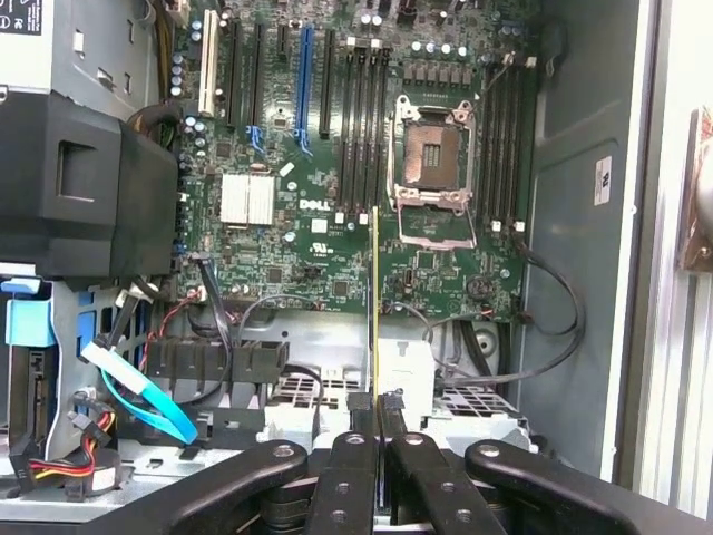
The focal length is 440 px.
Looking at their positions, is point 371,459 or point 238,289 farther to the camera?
point 238,289

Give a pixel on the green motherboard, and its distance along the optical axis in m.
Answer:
[335, 222], 0.391 m

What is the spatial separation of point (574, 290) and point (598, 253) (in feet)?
0.10

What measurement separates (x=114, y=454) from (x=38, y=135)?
0.677 feet

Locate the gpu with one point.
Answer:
(374, 301)

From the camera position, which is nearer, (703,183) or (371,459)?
(371,459)

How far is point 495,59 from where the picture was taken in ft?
1.23

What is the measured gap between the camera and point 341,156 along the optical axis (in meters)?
0.39

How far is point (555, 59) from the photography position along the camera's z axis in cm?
37.0

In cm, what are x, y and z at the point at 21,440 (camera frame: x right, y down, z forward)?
(-16.6, 8.3, 21.6)

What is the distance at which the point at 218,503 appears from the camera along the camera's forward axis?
0.08 metres

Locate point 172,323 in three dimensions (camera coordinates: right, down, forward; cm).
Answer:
(-16.1, 4.5, 38.4)

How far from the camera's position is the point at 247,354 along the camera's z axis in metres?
0.32

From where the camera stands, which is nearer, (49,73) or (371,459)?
(371,459)

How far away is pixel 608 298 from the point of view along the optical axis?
275mm

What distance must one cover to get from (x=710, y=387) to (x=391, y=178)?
38.3 cm

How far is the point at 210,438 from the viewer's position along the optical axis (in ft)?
1.02

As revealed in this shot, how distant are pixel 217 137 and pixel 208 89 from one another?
40 millimetres

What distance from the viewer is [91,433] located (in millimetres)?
231

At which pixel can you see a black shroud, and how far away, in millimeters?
(79,178), 254 millimeters
